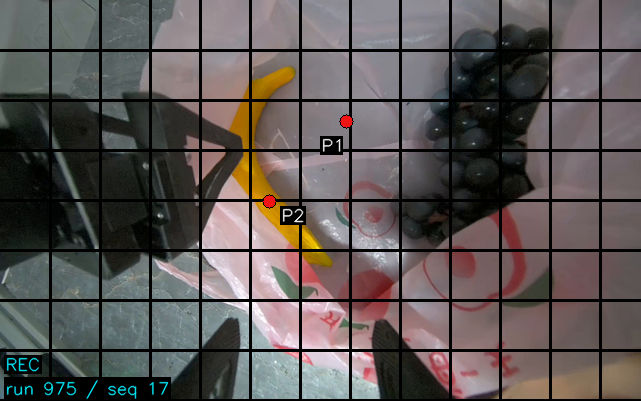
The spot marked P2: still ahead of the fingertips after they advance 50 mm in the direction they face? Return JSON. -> {"value": true}
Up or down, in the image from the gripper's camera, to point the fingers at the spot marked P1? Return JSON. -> {"value": "up"}
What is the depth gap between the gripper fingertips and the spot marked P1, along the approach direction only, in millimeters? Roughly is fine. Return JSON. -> {"value_mm": 164}
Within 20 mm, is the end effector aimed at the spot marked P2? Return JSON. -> {"value": false}
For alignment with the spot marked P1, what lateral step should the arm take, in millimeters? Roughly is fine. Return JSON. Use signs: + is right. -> {"right_mm": 42}
